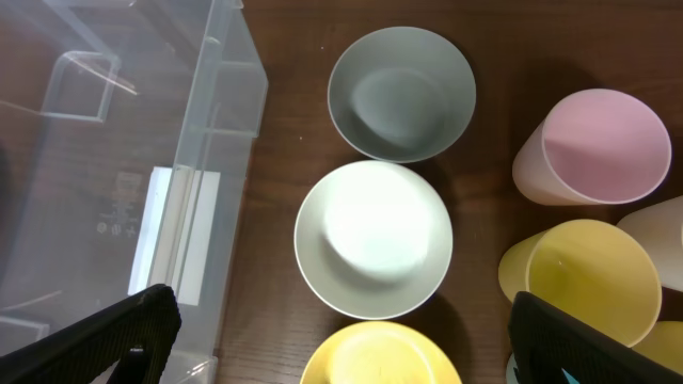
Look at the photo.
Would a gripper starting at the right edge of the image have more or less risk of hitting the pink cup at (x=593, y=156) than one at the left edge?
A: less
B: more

B

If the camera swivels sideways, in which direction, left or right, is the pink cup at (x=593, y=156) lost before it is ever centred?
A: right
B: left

B

